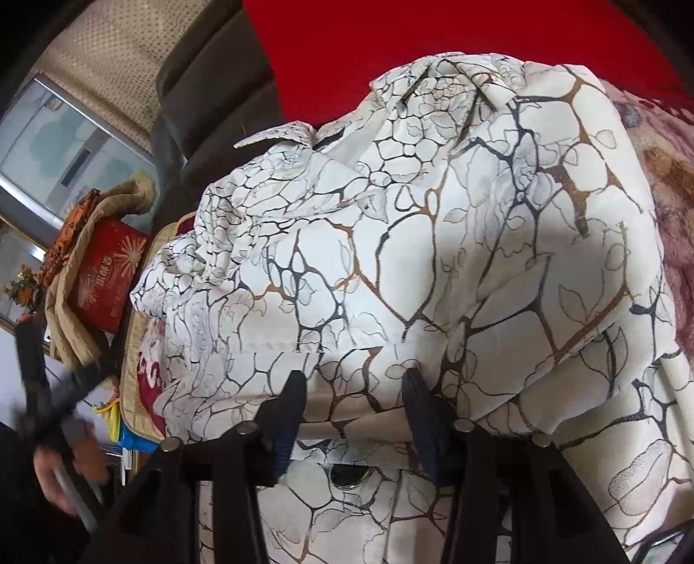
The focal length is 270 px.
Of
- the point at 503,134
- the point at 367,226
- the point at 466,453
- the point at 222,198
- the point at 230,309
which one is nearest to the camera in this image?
the point at 466,453

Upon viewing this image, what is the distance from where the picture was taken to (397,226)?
0.403 feet

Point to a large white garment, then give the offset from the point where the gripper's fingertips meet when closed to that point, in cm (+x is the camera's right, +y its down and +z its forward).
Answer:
[434,260], offset (3.6, -5.6, -1.5)

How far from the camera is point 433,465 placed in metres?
0.067

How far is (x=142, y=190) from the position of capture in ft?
1.982

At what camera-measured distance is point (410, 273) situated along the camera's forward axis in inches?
4.63

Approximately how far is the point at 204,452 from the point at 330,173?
177mm

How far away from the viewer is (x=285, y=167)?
206 mm

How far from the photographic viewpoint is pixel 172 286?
0.232 meters

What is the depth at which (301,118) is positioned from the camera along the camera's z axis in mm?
260

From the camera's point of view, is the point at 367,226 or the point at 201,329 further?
the point at 201,329

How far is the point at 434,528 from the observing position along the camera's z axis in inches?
2.85

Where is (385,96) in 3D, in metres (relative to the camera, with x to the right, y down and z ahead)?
(0.029, -0.174, 0.172)

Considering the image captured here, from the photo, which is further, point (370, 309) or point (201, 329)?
point (201, 329)

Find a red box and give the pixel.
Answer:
[109,273]

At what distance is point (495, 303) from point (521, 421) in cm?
4.2

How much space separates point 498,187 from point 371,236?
0.213 feet

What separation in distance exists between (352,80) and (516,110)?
0.718 feet

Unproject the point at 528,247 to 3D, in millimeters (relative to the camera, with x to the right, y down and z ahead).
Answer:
(63, -21, 78)
